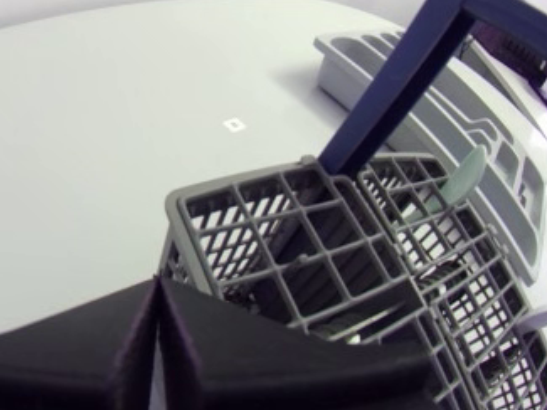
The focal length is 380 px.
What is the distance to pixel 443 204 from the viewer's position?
0.560 feet

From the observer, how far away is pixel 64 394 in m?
0.033

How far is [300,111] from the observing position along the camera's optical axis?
0.394 m

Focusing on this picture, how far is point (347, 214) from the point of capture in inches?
5.75

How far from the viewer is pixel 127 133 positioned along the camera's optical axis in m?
0.286

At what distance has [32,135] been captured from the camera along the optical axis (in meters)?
0.248

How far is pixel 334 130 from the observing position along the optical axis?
0.396m

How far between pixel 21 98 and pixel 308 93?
30.5 cm

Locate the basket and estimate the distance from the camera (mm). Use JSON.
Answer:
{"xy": [377, 256], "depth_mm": 144}

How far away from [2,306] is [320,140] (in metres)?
0.308

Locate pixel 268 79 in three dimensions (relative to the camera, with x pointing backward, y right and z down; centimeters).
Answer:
(-41.3, -0.1, -13.9)

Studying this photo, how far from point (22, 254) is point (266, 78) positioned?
12.55 inches

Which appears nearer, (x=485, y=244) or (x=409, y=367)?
(x=409, y=367)

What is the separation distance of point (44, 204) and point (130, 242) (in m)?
0.065

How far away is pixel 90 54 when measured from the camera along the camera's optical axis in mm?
336

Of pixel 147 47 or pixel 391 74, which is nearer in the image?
pixel 391 74

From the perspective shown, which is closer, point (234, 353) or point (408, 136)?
point (234, 353)

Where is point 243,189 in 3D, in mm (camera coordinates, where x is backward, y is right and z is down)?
(-130, -10, -5)
